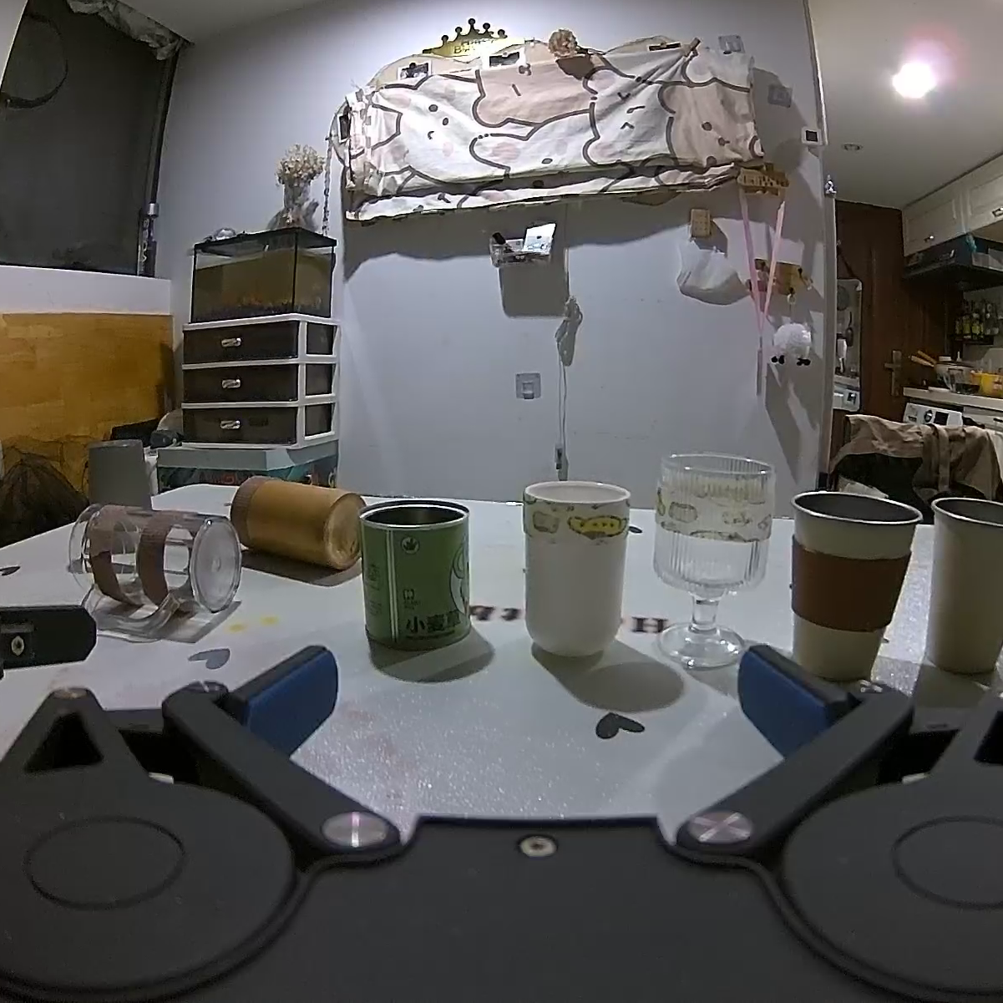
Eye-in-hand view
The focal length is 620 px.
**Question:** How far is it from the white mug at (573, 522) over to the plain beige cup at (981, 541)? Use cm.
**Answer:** 25.0 cm.

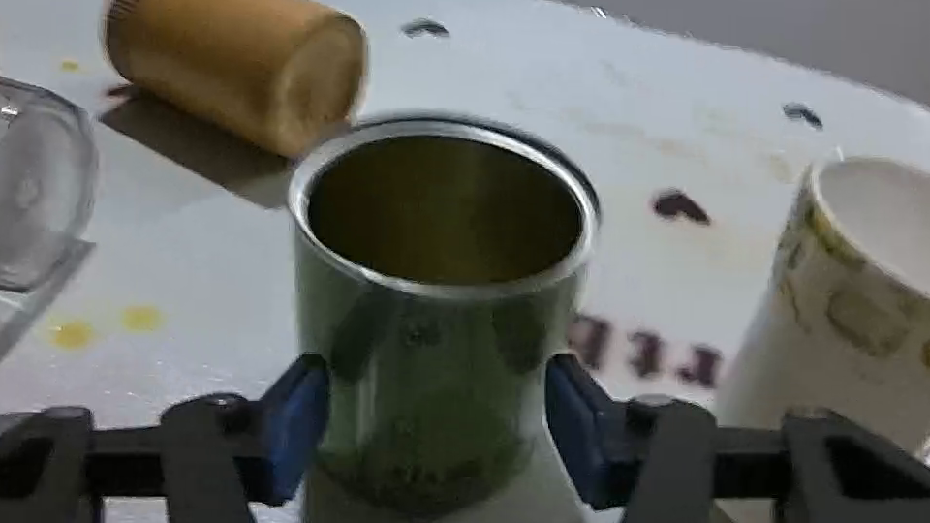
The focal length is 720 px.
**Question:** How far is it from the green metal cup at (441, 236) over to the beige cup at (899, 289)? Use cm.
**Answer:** 10.8 cm.

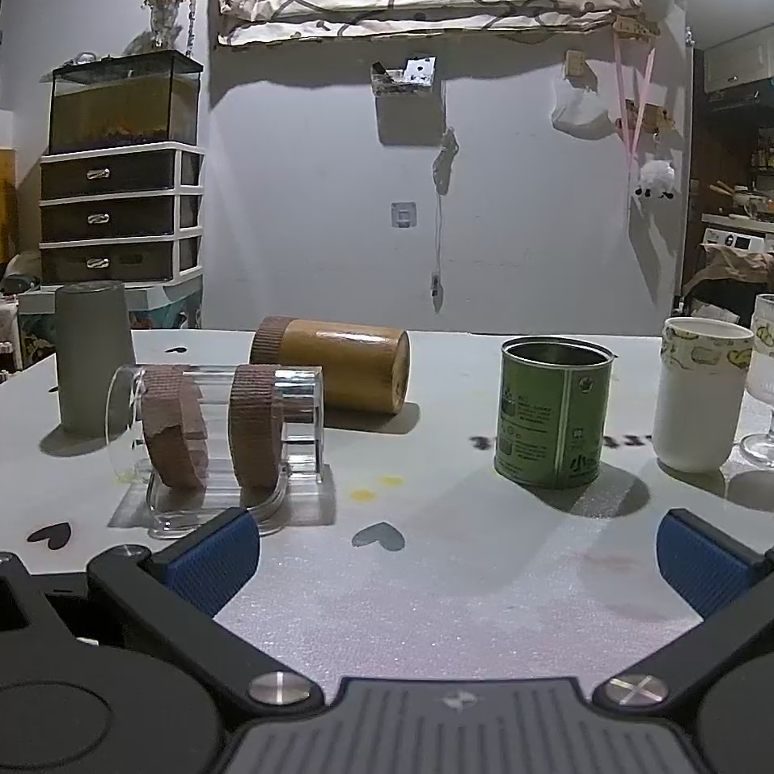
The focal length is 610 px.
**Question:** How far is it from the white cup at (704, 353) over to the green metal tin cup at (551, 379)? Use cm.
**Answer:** 10.4 cm.

